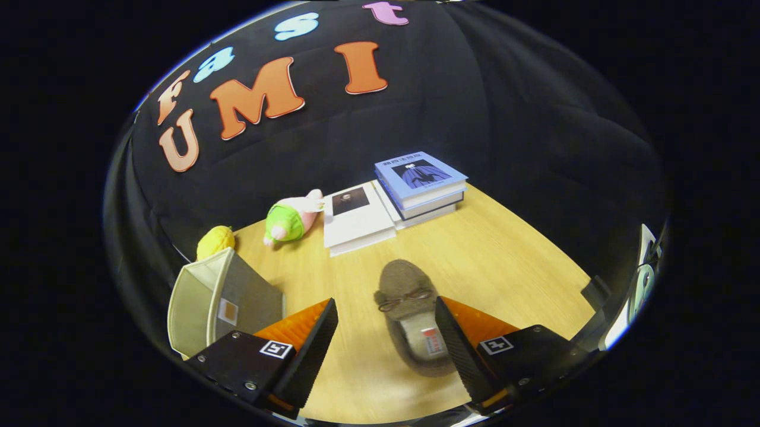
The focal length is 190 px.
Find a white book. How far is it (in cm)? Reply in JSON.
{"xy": [360, 226], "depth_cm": 44.1}
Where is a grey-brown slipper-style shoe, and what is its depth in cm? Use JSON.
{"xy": [407, 294], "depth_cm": 22.8}
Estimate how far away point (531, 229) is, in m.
0.34
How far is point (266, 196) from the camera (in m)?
0.70
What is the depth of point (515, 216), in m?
0.39
